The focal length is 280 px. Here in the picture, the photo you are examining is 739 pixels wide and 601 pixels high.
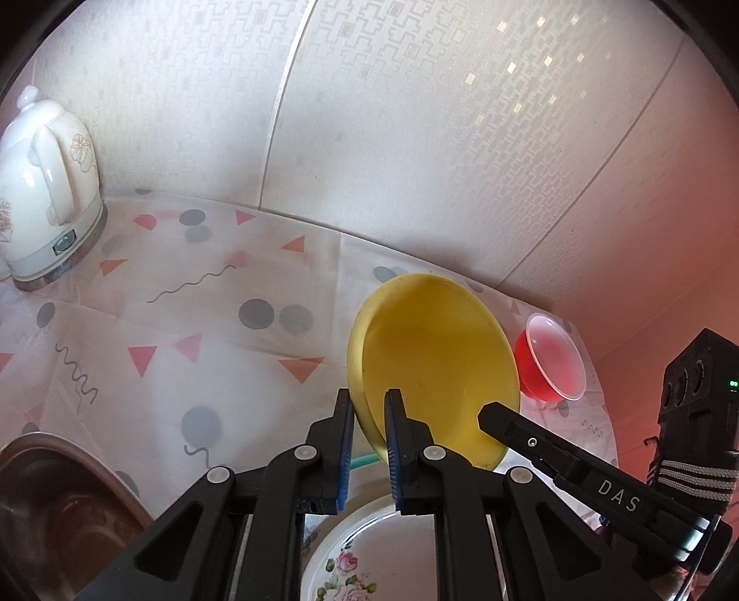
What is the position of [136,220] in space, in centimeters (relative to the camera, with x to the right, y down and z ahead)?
(-25.7, -11.4, 22.2)

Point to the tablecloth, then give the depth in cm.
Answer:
(162, 370), 16.9 cm

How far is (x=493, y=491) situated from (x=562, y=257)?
0.467 metres

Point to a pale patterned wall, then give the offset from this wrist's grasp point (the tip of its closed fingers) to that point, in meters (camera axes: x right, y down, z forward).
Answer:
[416, 139], offset (0.051, -0.226, 0.118)

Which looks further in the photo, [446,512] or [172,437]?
[172,437]

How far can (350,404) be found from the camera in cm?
11.0

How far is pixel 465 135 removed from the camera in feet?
0.794

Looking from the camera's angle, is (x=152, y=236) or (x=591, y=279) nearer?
(x=152, y=236)

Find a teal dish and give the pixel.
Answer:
[363, 463]

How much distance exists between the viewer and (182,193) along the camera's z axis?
26.8 centimetres

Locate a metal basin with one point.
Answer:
[60,499]

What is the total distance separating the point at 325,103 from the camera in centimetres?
21.2

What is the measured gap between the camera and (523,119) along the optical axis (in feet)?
0.707

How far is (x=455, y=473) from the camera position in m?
0.069

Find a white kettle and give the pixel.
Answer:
(46, 185)

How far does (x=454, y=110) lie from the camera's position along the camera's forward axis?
218 millimetres

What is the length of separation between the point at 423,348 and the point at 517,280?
35.4 cm

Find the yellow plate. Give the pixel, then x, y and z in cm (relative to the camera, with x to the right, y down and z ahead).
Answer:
[439,361], at (4.7, 2.5, 18.2)

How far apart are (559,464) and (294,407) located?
172 millimetres

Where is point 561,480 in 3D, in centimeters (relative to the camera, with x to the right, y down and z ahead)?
(8.2, 6.6, 8.5)

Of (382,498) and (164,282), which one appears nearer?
(382,498)

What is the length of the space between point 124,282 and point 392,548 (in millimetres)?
308

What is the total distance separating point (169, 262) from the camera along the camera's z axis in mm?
217
